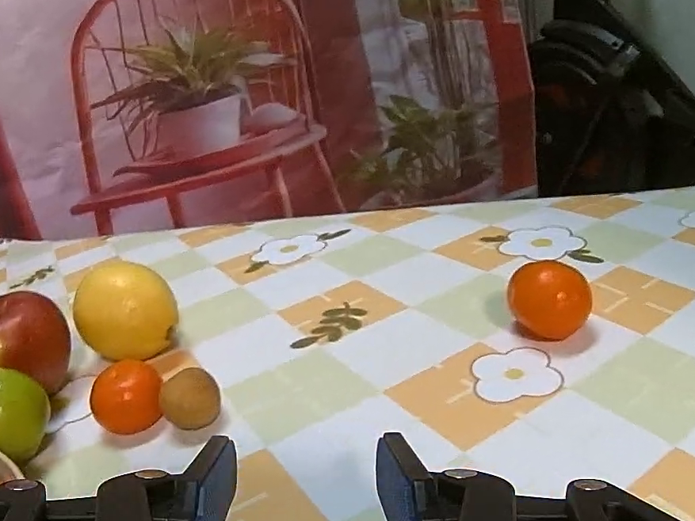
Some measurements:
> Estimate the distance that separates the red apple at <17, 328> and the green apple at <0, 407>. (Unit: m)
approx. 0.053 m
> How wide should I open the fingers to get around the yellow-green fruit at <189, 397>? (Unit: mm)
approx. 27 mm
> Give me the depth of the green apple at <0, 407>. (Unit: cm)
approx. 24.0 cm
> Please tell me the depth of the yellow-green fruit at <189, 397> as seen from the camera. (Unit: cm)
approx. 24.8 cm
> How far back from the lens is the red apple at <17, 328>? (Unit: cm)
approx. 27.9 cm
